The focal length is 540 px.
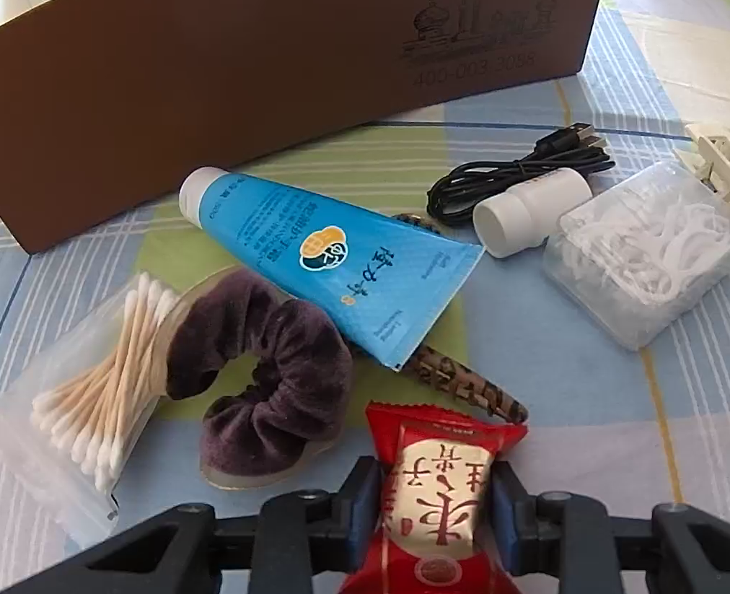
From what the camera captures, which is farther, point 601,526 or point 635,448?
point 635,448

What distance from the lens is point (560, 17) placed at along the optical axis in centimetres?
23.9

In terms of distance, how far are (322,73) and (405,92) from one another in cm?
4.6

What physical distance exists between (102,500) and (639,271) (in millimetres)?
203

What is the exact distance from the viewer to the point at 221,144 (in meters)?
0.25

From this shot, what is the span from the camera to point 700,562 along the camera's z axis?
0.201ft

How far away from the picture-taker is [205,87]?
0.22 m

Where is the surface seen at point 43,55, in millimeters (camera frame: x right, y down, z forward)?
(-137, -103, 177)

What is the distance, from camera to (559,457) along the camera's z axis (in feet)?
0.53

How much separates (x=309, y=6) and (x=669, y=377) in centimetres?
20.4

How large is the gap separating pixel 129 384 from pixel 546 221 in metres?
0.17

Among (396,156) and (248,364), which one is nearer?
(248,364)

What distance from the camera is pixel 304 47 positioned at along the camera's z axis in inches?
8.43

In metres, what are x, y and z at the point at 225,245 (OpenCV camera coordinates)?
(-0.056, -0.021, 0.208)

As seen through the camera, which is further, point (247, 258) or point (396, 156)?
point (396, 156)

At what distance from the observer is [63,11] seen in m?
0.17

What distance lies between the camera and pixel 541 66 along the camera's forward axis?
0.27 metres

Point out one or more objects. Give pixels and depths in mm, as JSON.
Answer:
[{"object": "purple scrunchie", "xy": [265, 372], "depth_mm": 167}]
